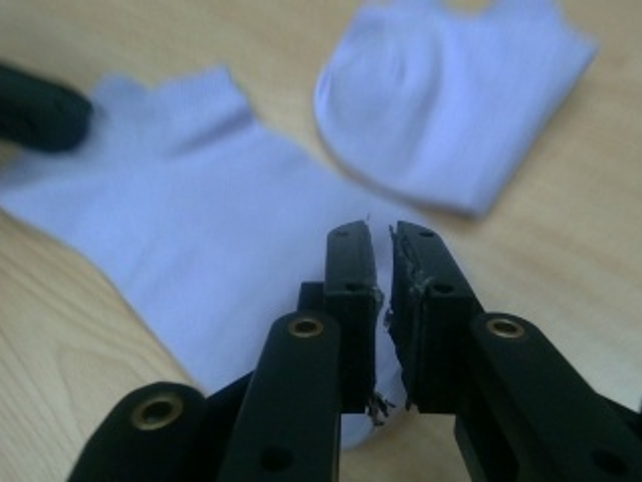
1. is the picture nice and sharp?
not really, it's fairly soft and blurry, especially in the background.
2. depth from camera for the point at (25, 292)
~15.4 centimetres.
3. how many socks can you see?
there are two socks.
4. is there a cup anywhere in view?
no, there's no cup in view.
